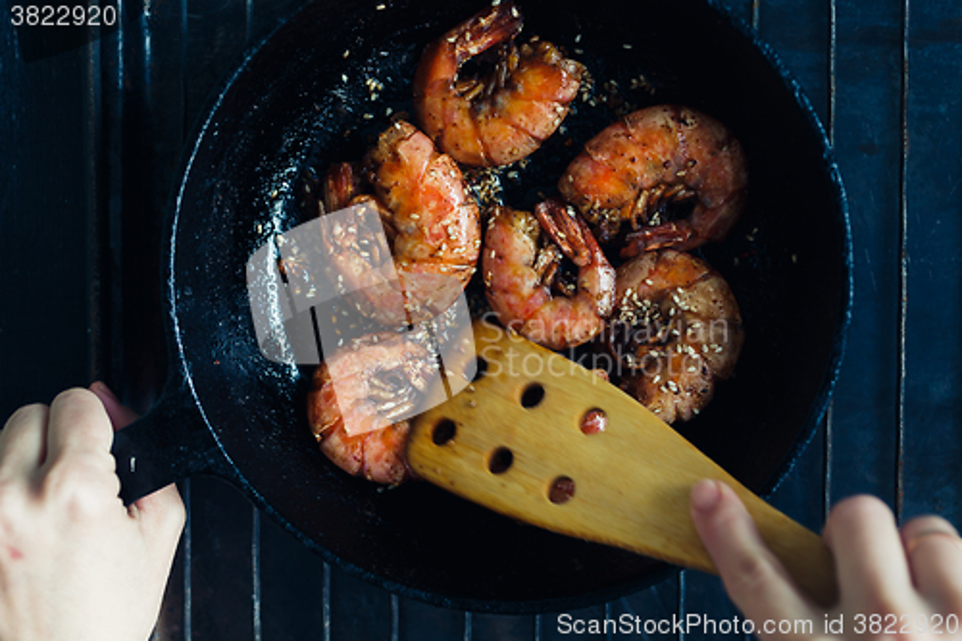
Operator: Width of the wooden spatula at x=585, y=468 please.
Robot: Approximately 2.2 in.
Operator: How much jaw opening does the grilled shrimp at x=406, y=226 require?
Robot: Approximately 2.4 in.
Operator: how wide would u say the pan handle at x=164, y=445 is
Robot: Approximately 1.0 in.
